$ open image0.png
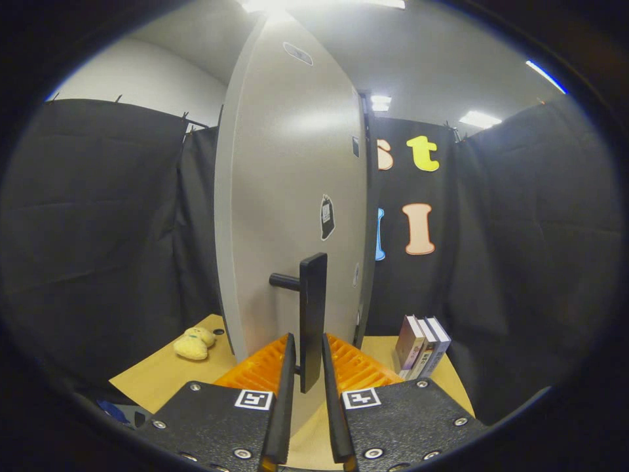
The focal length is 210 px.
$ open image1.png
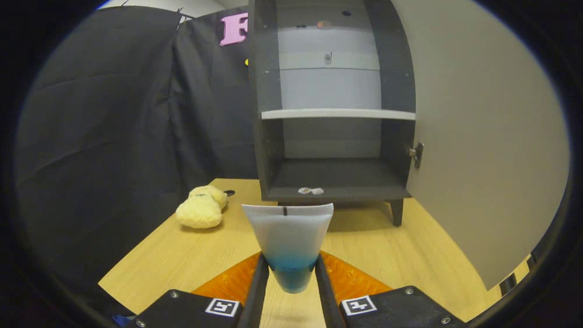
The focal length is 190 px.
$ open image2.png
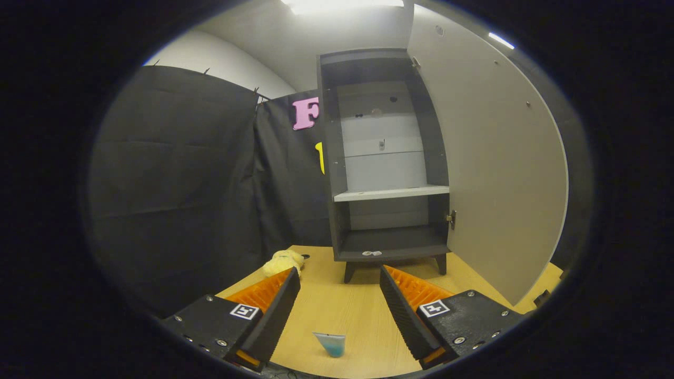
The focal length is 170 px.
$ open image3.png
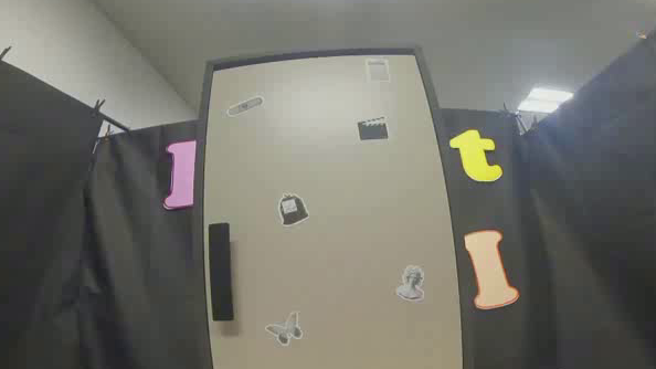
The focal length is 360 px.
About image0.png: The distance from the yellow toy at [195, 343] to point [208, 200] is 0.868 m.
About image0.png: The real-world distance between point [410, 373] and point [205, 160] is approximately 1.558 m.
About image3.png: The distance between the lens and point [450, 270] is 0.436 m.
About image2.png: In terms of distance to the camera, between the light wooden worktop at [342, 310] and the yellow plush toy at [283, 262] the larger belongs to the yellow plush toy.
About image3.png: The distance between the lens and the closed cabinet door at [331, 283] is 0.443 m.
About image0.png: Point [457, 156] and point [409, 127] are 0.337 m apart.
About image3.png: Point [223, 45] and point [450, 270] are 2.679 m apart.
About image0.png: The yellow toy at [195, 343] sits 0.587 m from the camera.
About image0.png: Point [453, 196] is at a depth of 0.974 m.
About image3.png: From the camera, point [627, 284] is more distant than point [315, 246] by 0.218 m.
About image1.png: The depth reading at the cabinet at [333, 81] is 0.559 m.
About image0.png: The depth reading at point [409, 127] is 1.005 m.
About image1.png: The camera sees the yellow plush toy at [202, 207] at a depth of 0.440 m.
